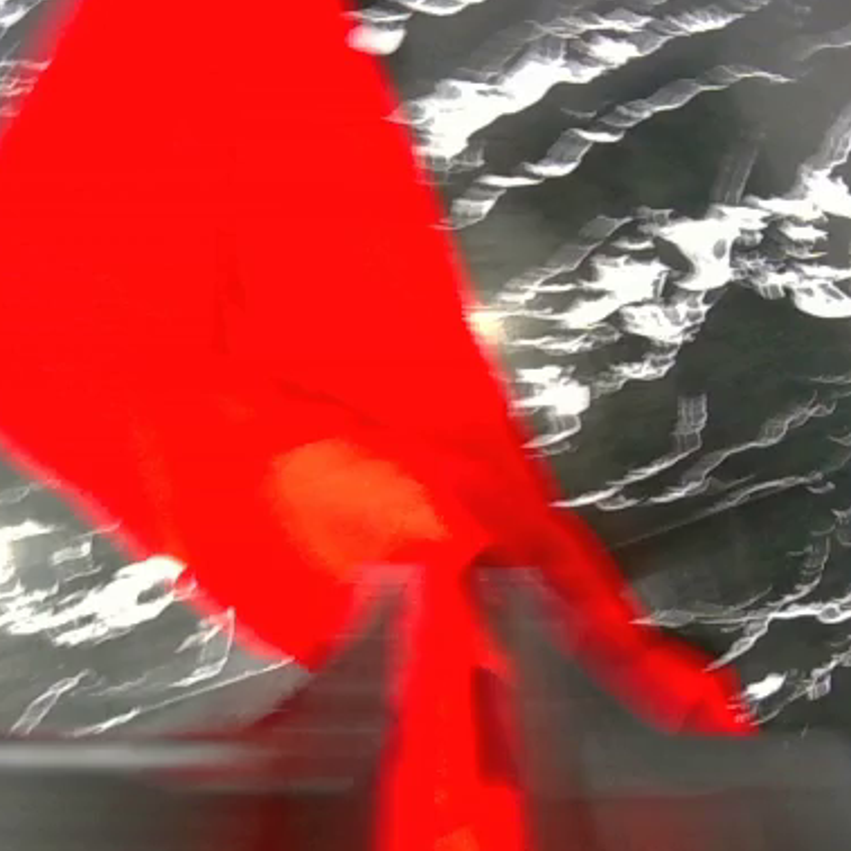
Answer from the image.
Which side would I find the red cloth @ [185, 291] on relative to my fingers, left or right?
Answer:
left
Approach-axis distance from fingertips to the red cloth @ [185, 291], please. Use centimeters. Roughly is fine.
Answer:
approximately 24 cm
